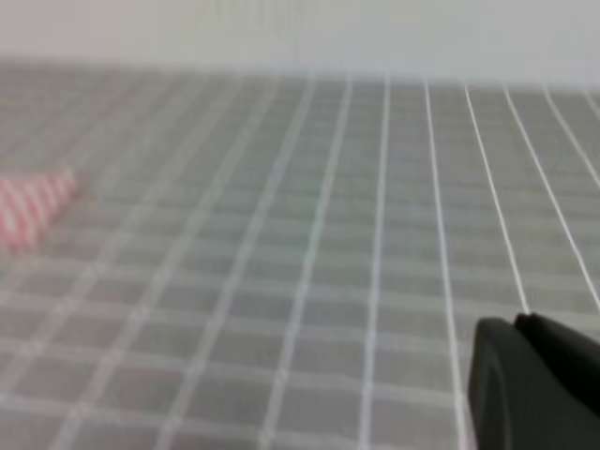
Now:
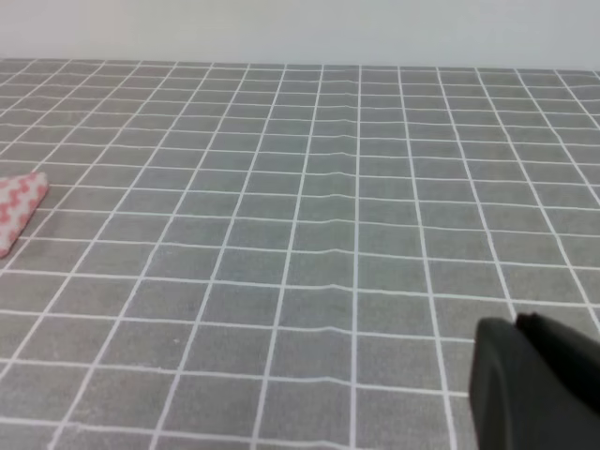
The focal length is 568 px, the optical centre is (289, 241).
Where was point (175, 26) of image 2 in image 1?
[204, 35]
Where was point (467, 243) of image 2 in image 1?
[486, 254]
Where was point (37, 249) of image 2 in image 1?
[62, 245]
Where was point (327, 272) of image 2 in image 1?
[345, 277]
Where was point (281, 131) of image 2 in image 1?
[304, 139]
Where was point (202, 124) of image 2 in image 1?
[227, 130]
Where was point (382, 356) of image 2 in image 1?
[398, 362]
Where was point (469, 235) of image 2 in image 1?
[490, 247]
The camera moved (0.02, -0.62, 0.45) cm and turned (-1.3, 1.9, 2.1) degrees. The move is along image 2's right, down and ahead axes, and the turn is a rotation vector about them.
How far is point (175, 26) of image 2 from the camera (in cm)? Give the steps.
In image 1: (204, 35)
Lens distortion: small
With the camera's turn undone = (204, 35) rotated by (1.3, -1.9, -2.1) degrees = (176, 23)
Parallax in y = 23 - 26 = -3 px, too small to triangulate
Estimated depth ≈ 78.0 cm
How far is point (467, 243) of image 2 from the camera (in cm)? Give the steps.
In image 1: (486, 254)
Lens distortion: small
With the camera's turn undone = (486, 254) rotated by (1.3, -1.9, -2.1) degrees = (465, 234)
Parallax in y = 234 - 243 = -9 px, too small to triangulate
Estimated depth ≈ 43.1 cm
